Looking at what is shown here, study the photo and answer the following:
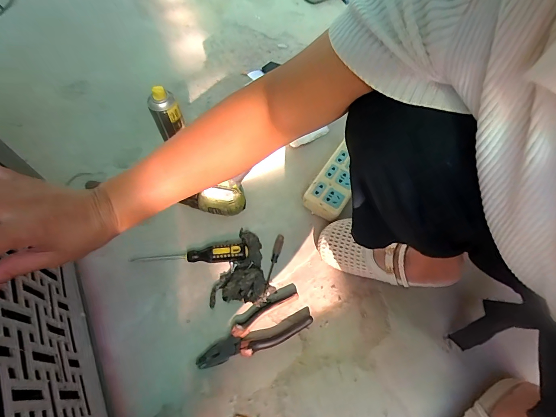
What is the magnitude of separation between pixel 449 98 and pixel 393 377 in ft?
1.588

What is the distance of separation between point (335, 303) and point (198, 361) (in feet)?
0.817

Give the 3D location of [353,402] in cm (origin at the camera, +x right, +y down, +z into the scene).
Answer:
(11.8, 30.5, 51.8)

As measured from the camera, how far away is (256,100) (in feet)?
1.117

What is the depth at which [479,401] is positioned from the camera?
502 millimetres

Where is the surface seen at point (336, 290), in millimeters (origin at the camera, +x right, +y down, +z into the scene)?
(106, 149, 597)

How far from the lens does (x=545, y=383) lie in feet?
1.251

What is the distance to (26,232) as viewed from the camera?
0.273 m

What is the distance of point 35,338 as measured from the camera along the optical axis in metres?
0.336

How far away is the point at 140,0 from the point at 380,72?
1.009 meters

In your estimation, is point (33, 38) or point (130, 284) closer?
point (130, 284)

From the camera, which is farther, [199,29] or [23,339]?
[199,29]

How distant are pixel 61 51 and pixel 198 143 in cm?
96.6

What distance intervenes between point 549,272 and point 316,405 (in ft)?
1.398

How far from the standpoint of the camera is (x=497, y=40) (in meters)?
0.160

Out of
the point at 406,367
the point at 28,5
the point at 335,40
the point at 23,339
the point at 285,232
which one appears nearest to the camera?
the point at 335,40

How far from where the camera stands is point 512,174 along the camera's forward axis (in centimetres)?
18.5

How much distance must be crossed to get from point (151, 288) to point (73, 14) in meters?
0.850

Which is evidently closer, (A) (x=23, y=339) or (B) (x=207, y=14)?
(A) (x=23, y=339)

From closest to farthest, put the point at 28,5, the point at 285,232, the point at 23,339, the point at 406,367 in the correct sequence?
1. the point at 23,339
2. the point at 406,367
3. the point at 285,232
4. the point at 28,5

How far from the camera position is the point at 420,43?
191mm

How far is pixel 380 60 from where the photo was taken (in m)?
0.218

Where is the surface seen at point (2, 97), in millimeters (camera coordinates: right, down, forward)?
(-594, -239, 711)
